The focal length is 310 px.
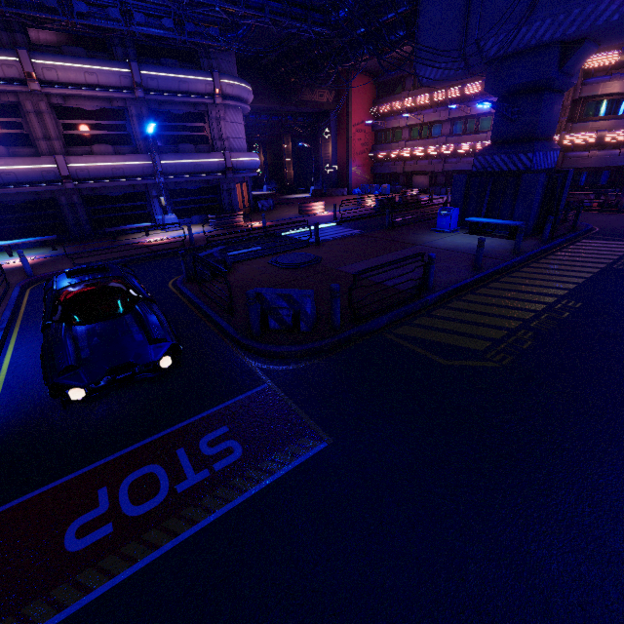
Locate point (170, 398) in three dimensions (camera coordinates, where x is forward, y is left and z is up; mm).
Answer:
(5656, 2572, -1564)

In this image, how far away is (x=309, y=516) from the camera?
3623 millimetres

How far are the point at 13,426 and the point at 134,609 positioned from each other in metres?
4.12

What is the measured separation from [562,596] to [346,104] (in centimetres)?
4116

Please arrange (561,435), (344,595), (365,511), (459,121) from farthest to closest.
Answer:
(459,121) > (561,435) > (365,511) > (344,595)

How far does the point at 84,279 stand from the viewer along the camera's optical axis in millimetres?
6738

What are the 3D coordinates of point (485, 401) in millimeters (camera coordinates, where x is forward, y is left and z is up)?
(5180, -2873, -1481)

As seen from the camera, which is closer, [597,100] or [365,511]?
[365,511]

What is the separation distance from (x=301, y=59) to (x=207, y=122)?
1074 cm

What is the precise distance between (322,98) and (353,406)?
38.8 m

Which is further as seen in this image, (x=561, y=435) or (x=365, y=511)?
(x=561, y=435)

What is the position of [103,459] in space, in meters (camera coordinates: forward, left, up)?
(4.50, 3.00, -2.13)

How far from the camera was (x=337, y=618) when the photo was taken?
110 inches

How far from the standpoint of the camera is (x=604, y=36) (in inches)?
471

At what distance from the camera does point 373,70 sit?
34.2m

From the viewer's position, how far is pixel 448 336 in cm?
711

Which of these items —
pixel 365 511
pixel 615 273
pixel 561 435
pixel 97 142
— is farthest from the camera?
pixel 97 142

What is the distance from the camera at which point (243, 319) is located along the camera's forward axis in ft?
26.4

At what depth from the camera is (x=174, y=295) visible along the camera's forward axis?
34.1 ft

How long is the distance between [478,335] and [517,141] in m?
12.6

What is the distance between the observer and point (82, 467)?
4395mm

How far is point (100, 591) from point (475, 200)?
18.7 metres
